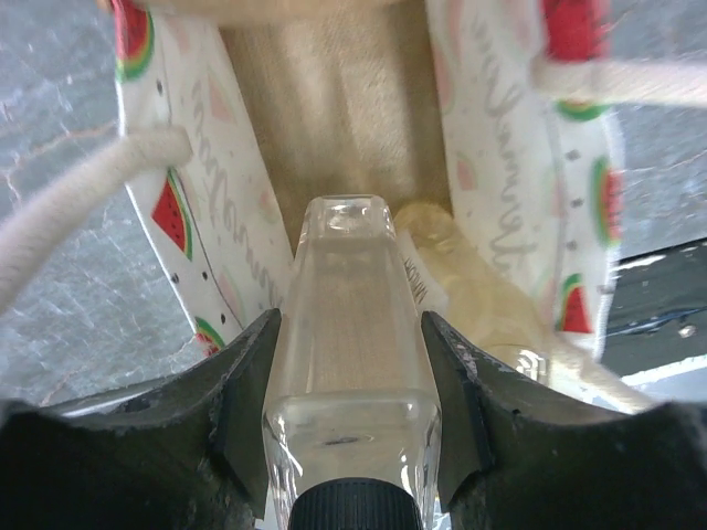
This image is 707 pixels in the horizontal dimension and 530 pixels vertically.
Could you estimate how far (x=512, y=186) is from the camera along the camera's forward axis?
7.96 inches

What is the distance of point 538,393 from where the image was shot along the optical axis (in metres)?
0.079

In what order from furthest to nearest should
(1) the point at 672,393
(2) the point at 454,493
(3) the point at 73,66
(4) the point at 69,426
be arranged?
(1) the point at 672,393 > (3) the point at 73,66 > (2) the point at 454,493 > (4) the point at 69,426

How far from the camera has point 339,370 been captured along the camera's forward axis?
0.377ft

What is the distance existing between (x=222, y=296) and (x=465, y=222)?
163 mm

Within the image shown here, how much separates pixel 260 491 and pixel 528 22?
0.161 m

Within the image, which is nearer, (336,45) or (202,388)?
(202,388)

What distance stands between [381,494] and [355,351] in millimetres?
41

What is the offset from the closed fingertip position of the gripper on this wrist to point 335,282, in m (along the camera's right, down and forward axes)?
(-0.007, -0.013, 0.009)

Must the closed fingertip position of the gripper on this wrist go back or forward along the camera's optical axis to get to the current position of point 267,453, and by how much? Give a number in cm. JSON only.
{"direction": "back", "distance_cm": 4.3}

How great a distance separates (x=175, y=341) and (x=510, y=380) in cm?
28.5

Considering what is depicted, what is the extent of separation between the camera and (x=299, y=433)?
0.336ft

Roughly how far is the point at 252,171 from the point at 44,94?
12.5cm

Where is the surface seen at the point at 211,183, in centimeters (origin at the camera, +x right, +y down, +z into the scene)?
(-6.3, -3.4, 18.3)

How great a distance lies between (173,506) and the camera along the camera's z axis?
0.199 ft

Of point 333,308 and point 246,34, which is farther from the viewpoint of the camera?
point 246,34

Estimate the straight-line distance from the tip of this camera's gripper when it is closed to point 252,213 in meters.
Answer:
0.106

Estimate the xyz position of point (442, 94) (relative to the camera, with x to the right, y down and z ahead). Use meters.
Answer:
(0.048, -0.100, 0.253)

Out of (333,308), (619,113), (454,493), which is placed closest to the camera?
(454,493)

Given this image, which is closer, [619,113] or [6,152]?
[6,152]

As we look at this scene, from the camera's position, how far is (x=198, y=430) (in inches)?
2.50

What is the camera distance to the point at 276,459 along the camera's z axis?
4.10 inches

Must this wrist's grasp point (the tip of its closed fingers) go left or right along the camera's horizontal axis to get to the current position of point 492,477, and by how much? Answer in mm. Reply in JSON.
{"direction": "right", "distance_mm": 23}

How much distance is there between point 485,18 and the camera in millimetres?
167

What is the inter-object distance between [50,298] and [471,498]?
31.5cm

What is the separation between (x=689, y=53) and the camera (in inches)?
10.60

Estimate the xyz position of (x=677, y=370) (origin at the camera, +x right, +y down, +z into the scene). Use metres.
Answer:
(0.283, 0.095, 0.380)
